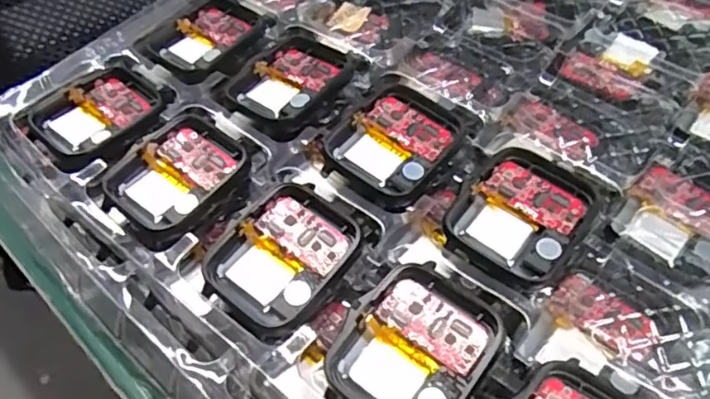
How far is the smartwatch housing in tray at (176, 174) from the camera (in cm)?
20.1
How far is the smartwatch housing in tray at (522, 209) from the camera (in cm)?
18.5
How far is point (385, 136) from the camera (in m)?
0.201
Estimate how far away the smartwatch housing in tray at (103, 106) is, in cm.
22.5
